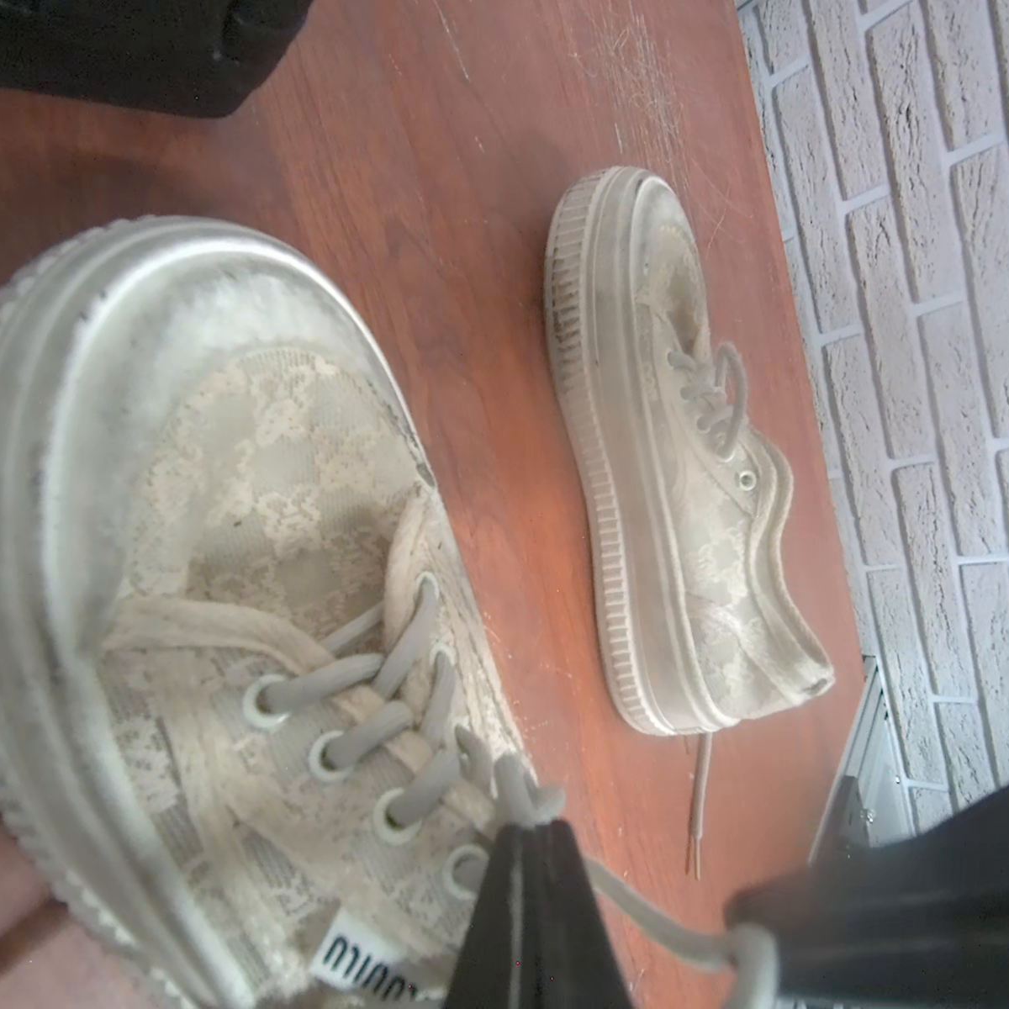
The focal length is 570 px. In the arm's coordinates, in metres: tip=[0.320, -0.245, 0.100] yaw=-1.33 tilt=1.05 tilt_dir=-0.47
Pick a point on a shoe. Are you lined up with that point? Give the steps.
Shoe: at (710, 646)
Going straight down, the gripper lands at: (464, 823)
Gap right in the picture: about 0.150 m
Gap up in the picture: about 0.036 m
Picture right, in the arm's axes = (cos(yaw), sin(yaw)) = (cos(-1.33), sin(-1.33)) = (0.238, -0.971)
Picture up, in the arm's axes = (-sin(yaw), cos(yaw)) = (0.971, 0.238)
Move = gap right * picture right + gap up * picture up = 0.150 * (0.238, -0.971) + 0.036 * (0.971, 0.238) = (0.071, -0.137) m
New position = tip + move = (0.320, -0.245) + (0.071, -0.137) = (0.391, -0.382) m
Distance to move = sqrt(0.071^2 + (-0.137)^2) = 0.154 m
Lined up (within 0.02 m)? 0.154 >= 0.02, so no
